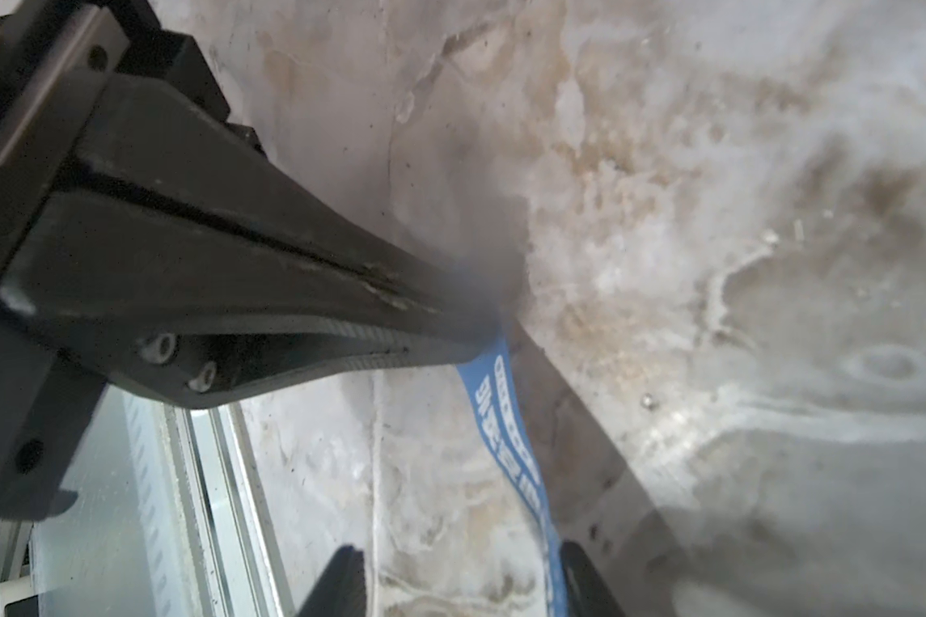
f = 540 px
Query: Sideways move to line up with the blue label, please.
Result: Right by 0.6 cm
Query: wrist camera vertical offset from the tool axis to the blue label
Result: Up by 1.5 cm
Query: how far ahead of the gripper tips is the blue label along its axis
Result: 3.2 cm
